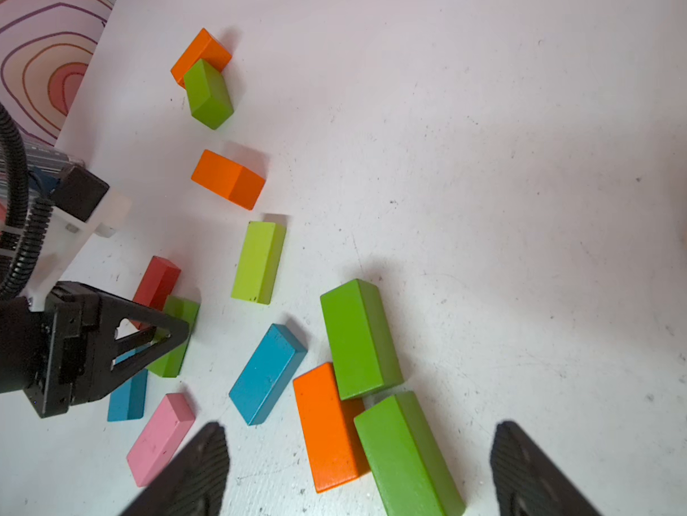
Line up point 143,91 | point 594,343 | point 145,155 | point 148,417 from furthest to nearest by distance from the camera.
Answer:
point 143,91
point 145,155
point 148,417
point 594,343

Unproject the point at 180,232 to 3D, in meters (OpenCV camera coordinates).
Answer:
(-0.162, -0.026, 0.389)

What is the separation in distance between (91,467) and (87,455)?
14 mm

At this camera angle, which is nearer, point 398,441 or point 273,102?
point 398,441

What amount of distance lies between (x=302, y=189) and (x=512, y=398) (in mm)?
209

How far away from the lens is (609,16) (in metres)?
0.217

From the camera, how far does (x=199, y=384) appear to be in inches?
12.93

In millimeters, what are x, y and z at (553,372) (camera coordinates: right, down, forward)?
(110, 55, 197)

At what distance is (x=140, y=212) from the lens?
436 millimetres

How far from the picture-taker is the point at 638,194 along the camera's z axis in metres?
0.191

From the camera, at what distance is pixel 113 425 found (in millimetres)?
372

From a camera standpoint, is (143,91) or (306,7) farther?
(143,91)

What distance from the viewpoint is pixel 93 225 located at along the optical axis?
0.289m

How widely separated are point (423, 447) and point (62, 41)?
2.601ft

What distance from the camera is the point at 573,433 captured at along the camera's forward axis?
0.188 m

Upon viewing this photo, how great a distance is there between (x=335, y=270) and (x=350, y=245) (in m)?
0.020

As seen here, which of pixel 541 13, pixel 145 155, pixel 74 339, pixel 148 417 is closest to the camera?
pixel 541 13

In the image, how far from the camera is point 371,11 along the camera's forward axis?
0.323m

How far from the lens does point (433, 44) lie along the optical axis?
0.922 feet

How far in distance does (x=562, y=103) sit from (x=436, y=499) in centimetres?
21.9

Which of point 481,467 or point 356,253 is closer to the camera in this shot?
point 481,467

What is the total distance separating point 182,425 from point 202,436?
0.840ft

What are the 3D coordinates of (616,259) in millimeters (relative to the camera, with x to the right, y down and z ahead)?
(143, 0, 192)
